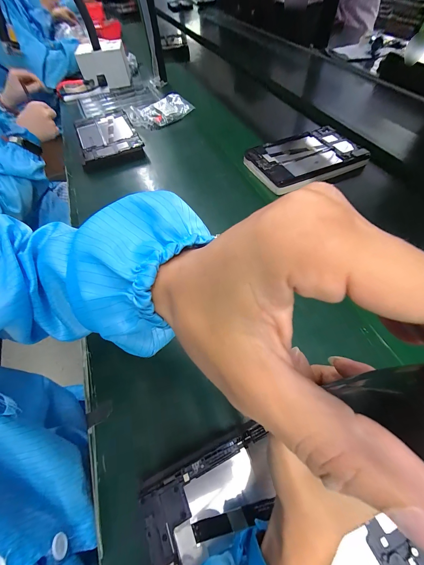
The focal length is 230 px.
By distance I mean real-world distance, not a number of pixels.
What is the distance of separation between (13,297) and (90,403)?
0.596ft

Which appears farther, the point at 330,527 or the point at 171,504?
the point at 171,504

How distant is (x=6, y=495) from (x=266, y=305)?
286 millimetres

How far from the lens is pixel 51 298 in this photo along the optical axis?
19.9 cm

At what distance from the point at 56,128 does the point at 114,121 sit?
148 millimetres

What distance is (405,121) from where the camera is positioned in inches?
27.03

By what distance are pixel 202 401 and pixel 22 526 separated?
0.632 ft

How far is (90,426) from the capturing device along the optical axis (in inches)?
10.96

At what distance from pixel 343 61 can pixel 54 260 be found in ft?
3.87

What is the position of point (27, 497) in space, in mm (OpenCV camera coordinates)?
(-165, 192, 204)

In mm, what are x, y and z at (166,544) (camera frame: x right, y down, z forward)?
(-41, 237, 205)

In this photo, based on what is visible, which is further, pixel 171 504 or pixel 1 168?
pixel 1 168

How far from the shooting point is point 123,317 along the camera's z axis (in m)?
0.12

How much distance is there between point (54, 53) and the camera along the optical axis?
86.9cm

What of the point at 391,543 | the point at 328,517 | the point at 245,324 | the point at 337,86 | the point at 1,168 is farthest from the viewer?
the point at 337,86

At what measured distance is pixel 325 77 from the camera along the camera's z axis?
903mm

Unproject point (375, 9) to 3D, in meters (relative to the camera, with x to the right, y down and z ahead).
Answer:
(0.709, -1.185, 0.990)

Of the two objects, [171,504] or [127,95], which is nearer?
[171,504]

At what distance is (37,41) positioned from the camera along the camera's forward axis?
2.550 feet

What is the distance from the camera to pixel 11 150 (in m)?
0.51

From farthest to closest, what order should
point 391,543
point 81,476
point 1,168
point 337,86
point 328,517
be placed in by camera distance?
point 337,86 > point 1,168 > point 81,476 > point 391,543 > point 328,517

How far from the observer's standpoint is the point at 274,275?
0.06 metres

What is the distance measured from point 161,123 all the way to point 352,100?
866 mm
